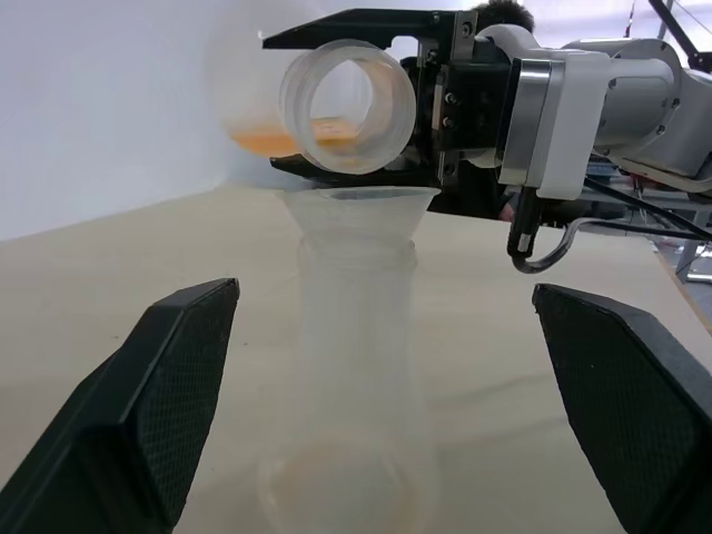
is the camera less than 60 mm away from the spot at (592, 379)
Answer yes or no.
no
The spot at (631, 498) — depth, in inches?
~2.7 in
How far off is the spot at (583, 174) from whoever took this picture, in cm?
~17.1 cm
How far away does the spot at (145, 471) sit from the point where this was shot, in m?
~0.060 m
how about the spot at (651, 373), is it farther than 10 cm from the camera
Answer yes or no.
no
